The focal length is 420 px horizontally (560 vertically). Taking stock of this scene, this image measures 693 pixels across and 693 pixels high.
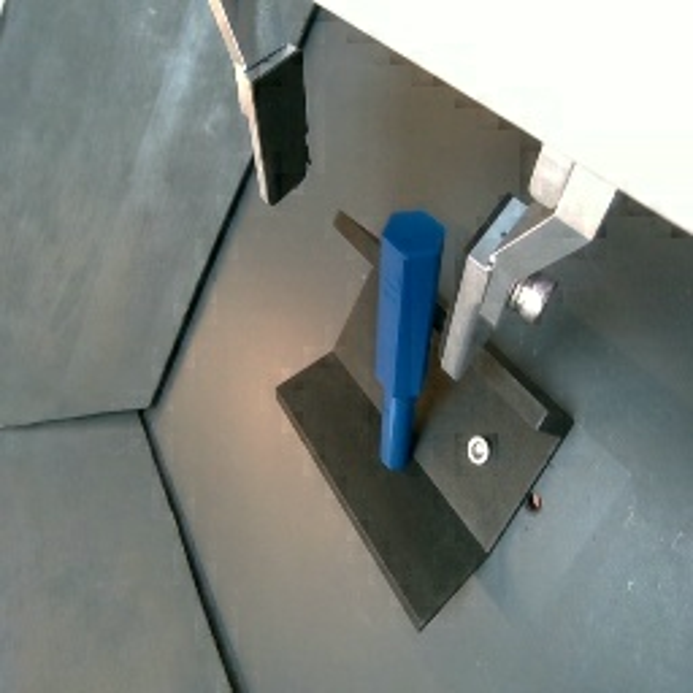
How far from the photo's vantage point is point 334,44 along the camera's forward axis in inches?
11.76

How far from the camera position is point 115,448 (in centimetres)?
37.8

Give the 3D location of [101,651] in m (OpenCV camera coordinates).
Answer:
(-0.164, 0.159, 0.289)

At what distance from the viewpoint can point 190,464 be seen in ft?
1.13

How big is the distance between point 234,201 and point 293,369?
133mm

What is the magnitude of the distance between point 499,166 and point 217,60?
0.22m

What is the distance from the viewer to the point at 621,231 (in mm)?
176

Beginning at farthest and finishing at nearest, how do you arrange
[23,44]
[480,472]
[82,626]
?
[23,44], [82,626], [480,472]

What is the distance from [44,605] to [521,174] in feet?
1.25

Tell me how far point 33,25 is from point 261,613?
0.37 metres

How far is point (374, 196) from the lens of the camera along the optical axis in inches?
10.23

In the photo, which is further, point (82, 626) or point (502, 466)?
point (82, 626)

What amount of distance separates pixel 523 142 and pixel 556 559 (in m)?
0.15

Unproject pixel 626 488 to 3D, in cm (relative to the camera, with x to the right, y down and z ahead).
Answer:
(11.3, 4.2, 16.4)

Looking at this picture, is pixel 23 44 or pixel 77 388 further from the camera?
pixel 77 388

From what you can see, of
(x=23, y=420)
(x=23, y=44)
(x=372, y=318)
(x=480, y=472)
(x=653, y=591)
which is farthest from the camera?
(x=23, y=420)

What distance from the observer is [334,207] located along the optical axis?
280 mm

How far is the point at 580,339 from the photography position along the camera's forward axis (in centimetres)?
18.1

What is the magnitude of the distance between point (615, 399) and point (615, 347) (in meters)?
0.02

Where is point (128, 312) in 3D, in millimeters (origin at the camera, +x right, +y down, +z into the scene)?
(-182, -22, 363)

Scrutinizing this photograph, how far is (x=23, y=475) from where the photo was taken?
36.3cm

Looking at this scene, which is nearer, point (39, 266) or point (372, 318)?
point (372, 318)

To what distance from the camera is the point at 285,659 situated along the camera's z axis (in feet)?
0.85
